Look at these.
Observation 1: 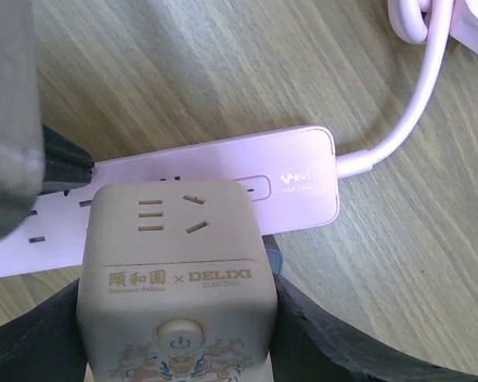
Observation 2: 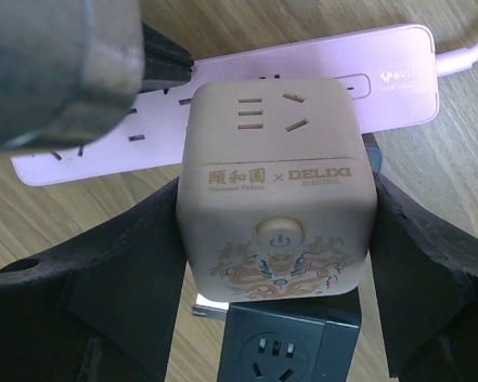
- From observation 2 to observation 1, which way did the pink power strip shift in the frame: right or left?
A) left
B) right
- A) left
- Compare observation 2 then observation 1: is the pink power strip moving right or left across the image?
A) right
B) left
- B) left
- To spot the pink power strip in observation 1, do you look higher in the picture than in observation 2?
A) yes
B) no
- B) no
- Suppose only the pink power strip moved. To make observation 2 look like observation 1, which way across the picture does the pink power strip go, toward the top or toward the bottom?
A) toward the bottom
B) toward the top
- A) toward the bottom
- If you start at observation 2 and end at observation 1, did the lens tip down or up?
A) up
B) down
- A) up
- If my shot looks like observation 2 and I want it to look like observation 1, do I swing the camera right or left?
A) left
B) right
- B) right
